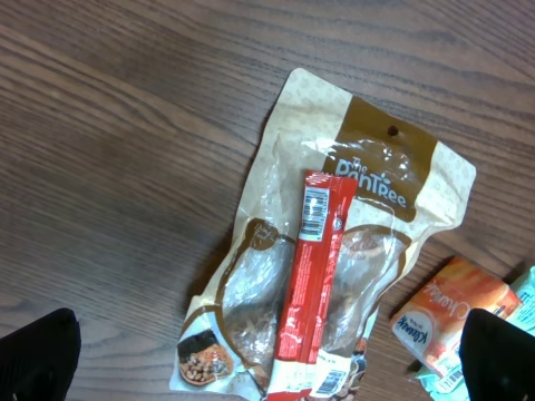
Which horizontal direction in the frame leads the cream-and-brown snack bag @ (331,134) to the small orange packet @ (461,289)?
Answer:
right
Horizontal direction for moving the small orange packet @ (461,289) to the red stick pack @ (328,188)? (left/right)
Answer:
left
quick one: in the image, would the cream-and-brown snack bag @ (331,134) go down or up to get to the small orange packet @ (461,289)?
Answer:
down
